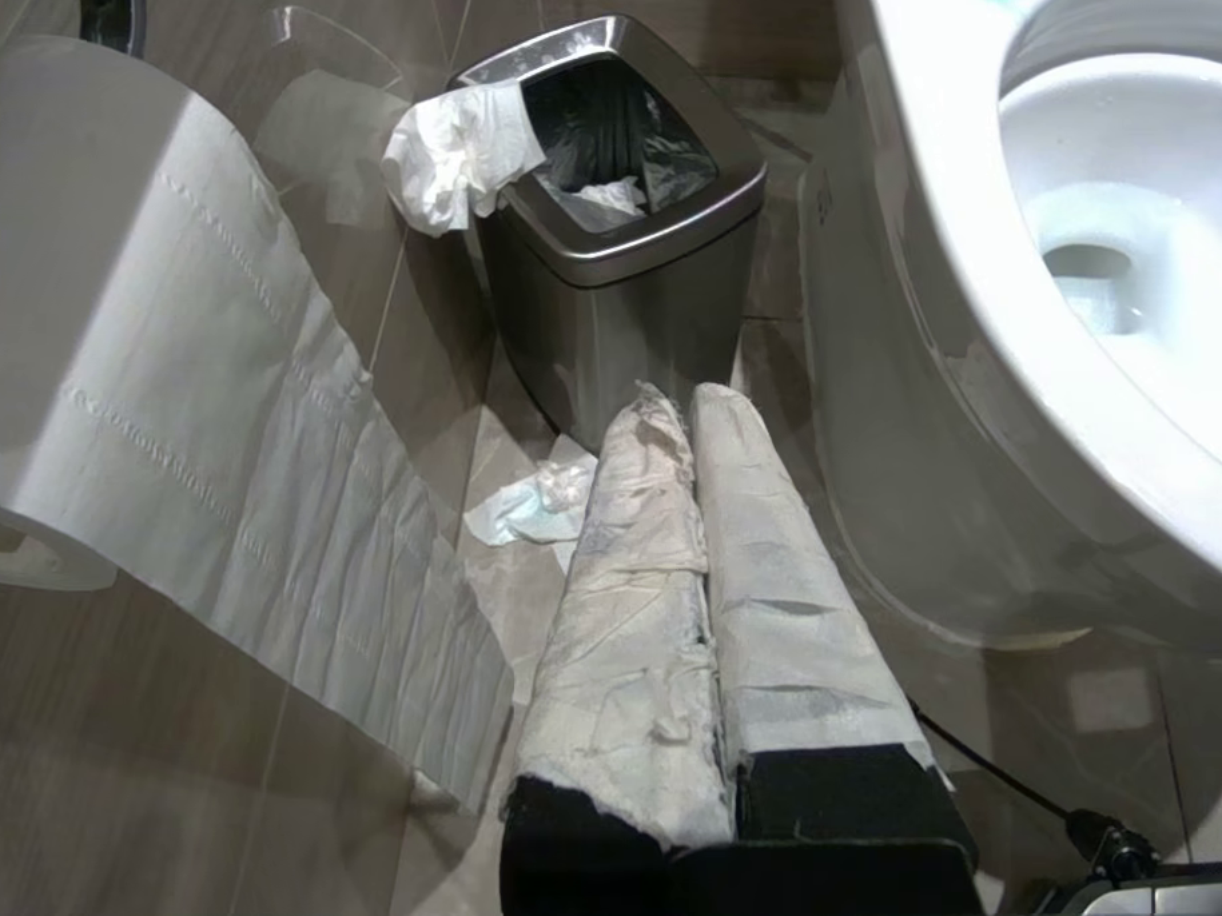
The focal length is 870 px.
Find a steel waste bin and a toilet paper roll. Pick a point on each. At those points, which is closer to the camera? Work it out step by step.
Steel waste bin: pixel (619, 239), depth ≈ 58.2 cm
Toilet paper roll: pixel (11, 321), depth ≈ 15.9 cm
Compare the depths: 15.9 < 58.2
Closer to the camera: toilet paper roll
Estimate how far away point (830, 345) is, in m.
0.843
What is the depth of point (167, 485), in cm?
18.5
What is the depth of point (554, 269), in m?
0.598
